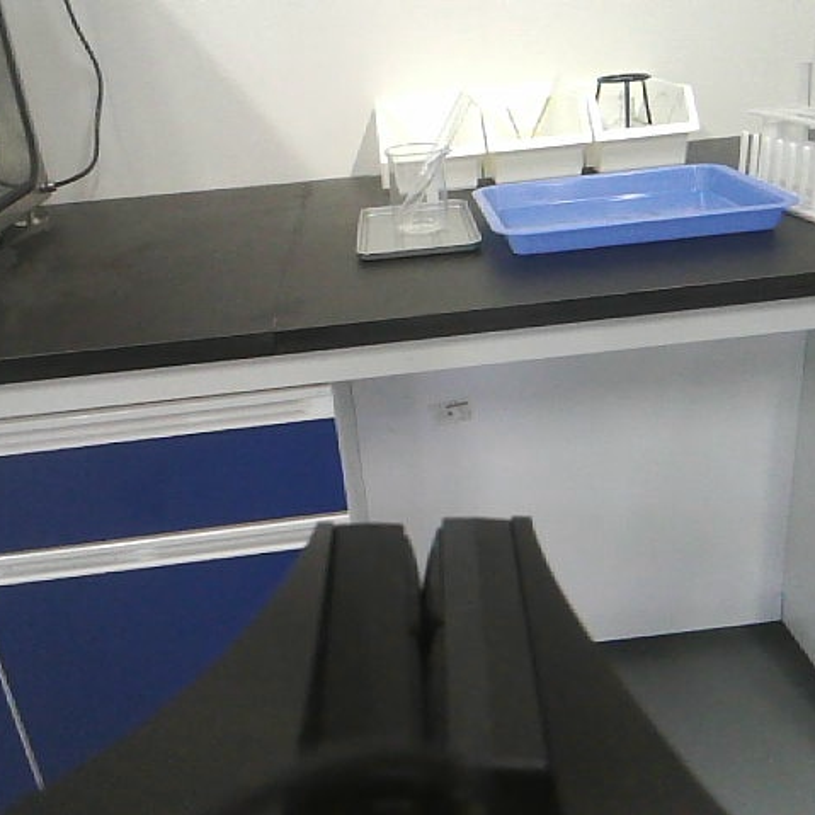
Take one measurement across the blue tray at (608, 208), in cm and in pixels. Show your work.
True size ≈ 32.9 cm
Edge pixels: (486, 222), (784, 190)
Apparent size = √((784 − 486)² + (222 − 190)²) = 300 px
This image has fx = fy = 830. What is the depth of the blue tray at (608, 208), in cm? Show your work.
Distance from the camera = focal length × true size / apparent size = 830 × 32.9 / 300 = 91.0 cm
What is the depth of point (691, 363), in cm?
121.0
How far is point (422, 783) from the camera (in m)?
0.07
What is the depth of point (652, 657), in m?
1.36
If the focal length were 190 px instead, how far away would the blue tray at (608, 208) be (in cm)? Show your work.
Distance from the camera = focal length × true size / apparent size = 190 × 32.9 / 300 = 20.8 cm
